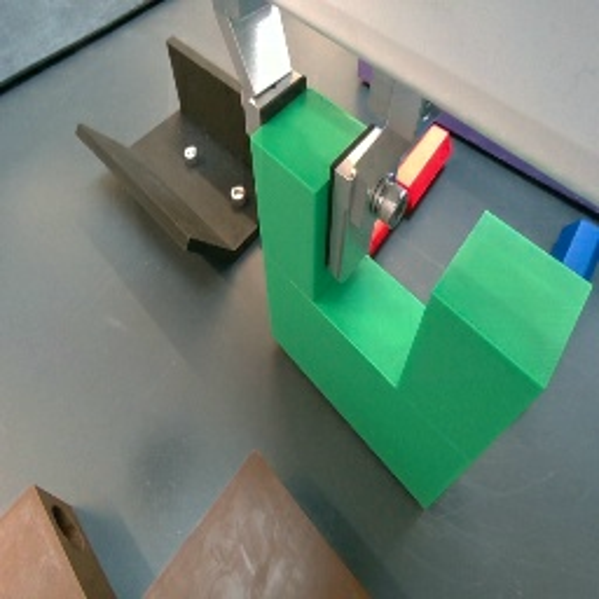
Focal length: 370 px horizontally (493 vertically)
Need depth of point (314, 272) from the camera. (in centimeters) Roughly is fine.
14 cm
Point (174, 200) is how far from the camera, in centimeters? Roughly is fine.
24 cm
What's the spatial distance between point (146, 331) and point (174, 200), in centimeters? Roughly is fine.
7 cm
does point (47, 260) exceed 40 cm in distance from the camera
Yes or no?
no
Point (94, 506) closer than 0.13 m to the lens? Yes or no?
no
